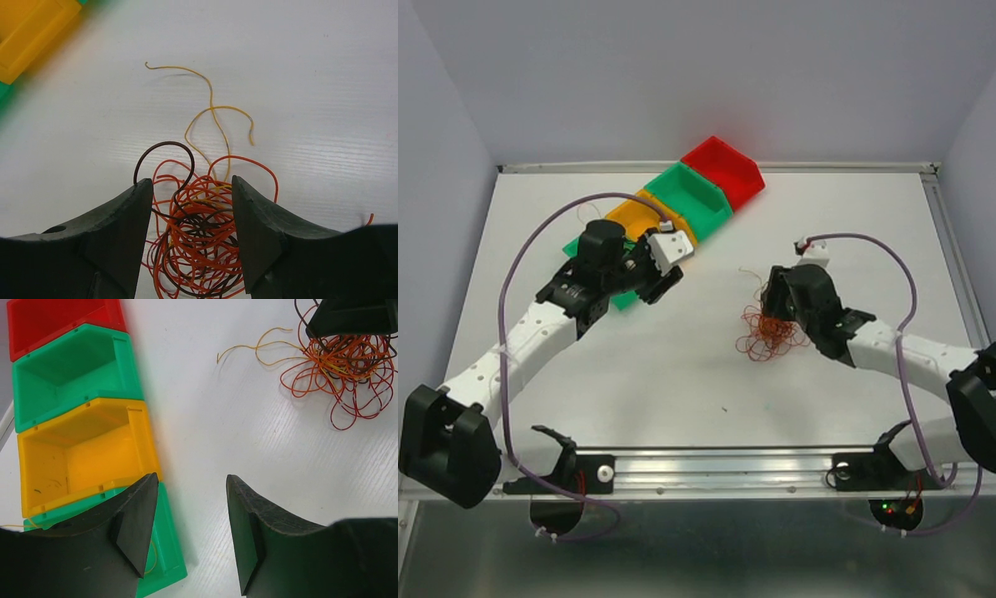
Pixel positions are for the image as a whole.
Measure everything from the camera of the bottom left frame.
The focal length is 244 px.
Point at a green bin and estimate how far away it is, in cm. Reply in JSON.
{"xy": [75, 379], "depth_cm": 42.5}
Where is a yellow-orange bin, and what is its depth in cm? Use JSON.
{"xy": [81, 461], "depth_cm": 39.0}
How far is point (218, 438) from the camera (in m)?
0.338
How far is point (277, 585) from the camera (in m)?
0.060
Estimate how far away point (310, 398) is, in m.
0.313
